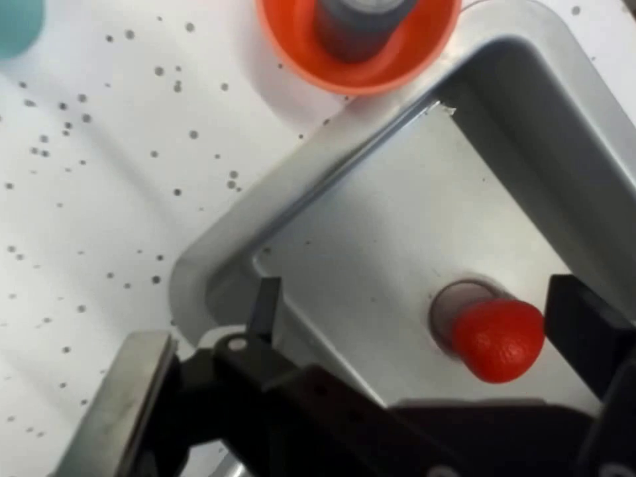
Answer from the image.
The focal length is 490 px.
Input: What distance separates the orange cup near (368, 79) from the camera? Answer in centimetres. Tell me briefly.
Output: I'd estimate 15.6 centimeters.
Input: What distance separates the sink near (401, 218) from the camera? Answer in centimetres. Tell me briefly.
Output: I'd estimate 25.1 centimeters.
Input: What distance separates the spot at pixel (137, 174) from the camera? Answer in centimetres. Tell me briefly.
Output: I'd estimate 20.1 centimeters.
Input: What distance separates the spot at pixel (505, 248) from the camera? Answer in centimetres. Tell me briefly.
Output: I'd estimate 25.3 centimeters.
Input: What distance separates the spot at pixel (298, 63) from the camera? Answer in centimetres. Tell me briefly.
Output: I'd estimate 14.9 centimeters.
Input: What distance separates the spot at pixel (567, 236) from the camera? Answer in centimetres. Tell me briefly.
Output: I'd estimate 24.9 centimeters.
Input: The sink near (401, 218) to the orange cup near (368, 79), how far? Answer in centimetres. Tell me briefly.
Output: I get 10.8 centimeters.
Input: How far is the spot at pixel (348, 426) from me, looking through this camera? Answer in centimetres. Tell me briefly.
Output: The camera is 8.1 centimeters from the spot at pixel (348, 426).
